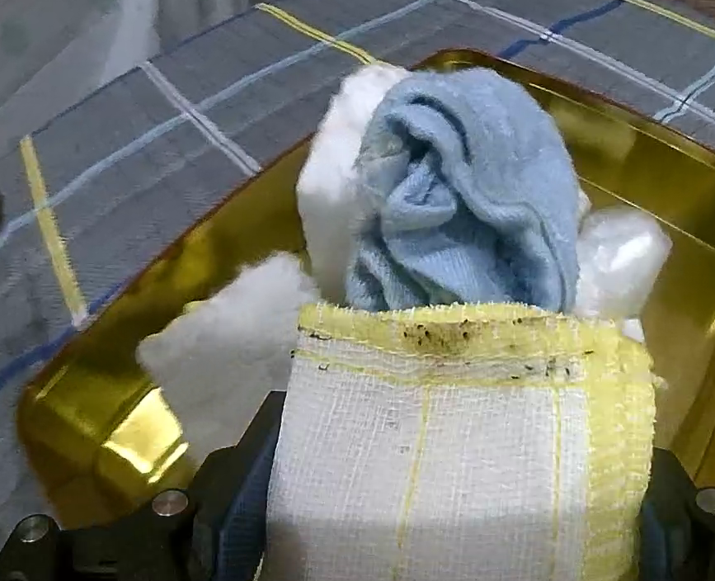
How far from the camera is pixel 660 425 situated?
0.14m

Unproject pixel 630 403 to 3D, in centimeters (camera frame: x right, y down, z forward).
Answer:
(4.7, 2.1, 7.9)

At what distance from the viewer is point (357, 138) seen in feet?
0.45

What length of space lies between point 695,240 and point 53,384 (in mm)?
251

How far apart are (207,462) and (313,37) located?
12.36 inches

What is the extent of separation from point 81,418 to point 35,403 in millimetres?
22

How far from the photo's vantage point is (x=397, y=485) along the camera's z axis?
85 millimetres

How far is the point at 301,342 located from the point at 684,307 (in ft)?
0.50

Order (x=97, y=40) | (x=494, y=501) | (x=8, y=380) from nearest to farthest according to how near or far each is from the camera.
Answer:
(x=494, y=501)
(x=8, y=380)
(x=97, y=40)

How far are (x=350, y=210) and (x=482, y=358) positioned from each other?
5.7cm

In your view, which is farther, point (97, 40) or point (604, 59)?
point (97, 40)

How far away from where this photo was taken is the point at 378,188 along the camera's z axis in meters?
0.12

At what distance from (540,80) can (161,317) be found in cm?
17.4

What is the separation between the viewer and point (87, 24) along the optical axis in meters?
0.60

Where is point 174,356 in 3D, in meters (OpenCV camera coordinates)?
(-0.052, 0.019, 0.137)

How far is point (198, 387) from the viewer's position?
0.446ft

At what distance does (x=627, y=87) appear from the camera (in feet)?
0.82

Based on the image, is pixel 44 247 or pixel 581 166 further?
pixel 44 247

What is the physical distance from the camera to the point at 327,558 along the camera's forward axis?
0.08 m

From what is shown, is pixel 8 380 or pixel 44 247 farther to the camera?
pixel 44 247

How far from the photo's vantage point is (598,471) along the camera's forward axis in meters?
0.07

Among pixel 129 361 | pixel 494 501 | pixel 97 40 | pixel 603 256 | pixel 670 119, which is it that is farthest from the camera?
pixel 97 40

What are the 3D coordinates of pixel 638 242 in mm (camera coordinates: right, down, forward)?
(86, -15, 140)
